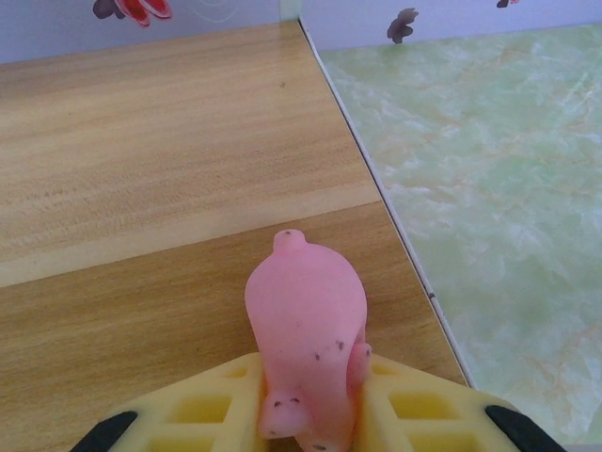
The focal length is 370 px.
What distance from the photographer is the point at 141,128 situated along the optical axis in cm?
14.9

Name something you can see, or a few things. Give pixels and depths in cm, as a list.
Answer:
- pig (306, 321): 7.2 cm
- shelf (142, 141): 14.5 cm

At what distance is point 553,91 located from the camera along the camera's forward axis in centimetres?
40.5

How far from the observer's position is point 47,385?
0.099 m

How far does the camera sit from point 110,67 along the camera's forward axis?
0.168 meters

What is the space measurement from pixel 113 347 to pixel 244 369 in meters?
0.049

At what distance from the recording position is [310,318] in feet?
0.236

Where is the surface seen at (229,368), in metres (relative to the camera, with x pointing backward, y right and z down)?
(-0.079, -0.016, 0.031)

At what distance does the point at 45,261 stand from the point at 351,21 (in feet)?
1.334

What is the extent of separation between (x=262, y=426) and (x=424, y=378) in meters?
0.033

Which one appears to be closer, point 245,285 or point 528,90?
point 245,285

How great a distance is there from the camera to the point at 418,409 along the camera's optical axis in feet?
0.226

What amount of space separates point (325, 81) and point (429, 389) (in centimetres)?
13.6

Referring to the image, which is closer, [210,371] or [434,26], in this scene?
[210,371]

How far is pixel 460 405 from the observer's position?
2.49 inches

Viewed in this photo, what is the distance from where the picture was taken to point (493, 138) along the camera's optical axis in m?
0.367

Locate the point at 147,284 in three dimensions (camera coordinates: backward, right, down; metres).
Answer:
(-0.114, -0.049, 0.018)

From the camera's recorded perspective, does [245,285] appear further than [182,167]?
No
